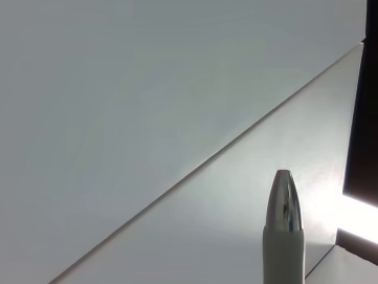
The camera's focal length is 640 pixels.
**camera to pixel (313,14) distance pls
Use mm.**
808 mm

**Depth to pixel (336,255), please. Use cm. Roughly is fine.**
117 cm

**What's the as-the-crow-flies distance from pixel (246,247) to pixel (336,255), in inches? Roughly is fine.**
14 in

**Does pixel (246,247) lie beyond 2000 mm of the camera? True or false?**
false

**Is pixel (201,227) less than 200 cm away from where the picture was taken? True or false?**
true

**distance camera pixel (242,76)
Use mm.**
717 mm

